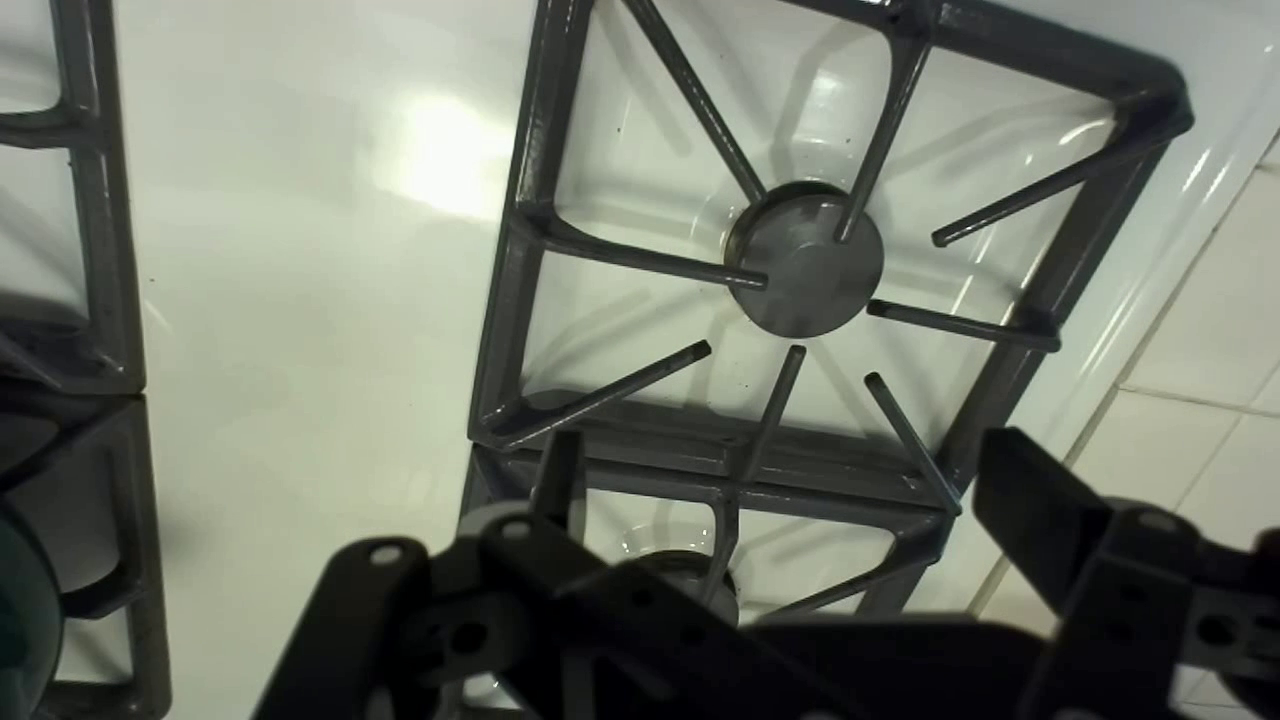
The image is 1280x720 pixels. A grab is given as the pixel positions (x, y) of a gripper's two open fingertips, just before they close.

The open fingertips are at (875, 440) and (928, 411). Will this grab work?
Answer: Yes

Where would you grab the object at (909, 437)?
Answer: [[867, 428], [920, 399]]

